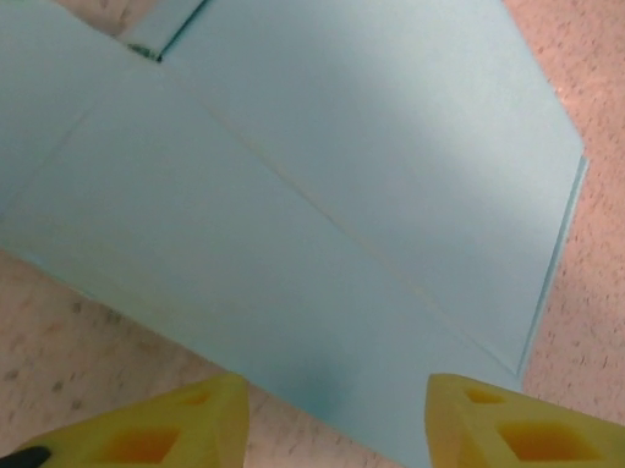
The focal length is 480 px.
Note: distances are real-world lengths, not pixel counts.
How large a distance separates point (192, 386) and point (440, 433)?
0.145 ft

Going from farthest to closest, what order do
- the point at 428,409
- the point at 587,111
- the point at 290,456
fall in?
1. the point at 587,111
2. the point at 290,456
3. the point at 428,409

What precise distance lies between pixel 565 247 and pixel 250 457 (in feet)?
0.686

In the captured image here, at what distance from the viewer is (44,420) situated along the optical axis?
0.365ft

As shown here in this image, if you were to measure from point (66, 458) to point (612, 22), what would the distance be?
0.376m

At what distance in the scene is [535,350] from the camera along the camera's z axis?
9.55 inches

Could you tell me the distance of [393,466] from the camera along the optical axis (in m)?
0.179

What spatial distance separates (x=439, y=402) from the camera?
0.084 m

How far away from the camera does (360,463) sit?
0.556 feet

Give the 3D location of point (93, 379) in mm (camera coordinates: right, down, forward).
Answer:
(-53, 35, 117)

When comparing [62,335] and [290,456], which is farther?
[290,456]

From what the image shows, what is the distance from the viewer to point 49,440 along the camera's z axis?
0.068 meters

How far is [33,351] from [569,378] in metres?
0.265

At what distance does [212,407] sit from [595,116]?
0.302 m

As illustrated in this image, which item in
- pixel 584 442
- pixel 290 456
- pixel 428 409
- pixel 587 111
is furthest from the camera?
pixel 587 111

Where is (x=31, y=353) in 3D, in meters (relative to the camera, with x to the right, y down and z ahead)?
(-0.063, 0.027, 0.110)

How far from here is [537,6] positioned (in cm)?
24.6

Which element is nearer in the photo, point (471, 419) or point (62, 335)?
point (471, 419)

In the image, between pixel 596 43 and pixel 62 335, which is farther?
pixel 596 43

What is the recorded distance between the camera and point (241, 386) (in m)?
0.088

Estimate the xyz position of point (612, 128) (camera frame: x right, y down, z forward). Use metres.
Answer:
(0.197, -0.069, 0.303)

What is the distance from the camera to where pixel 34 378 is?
0.361 ft

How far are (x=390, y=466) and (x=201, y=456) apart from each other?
0.134 m
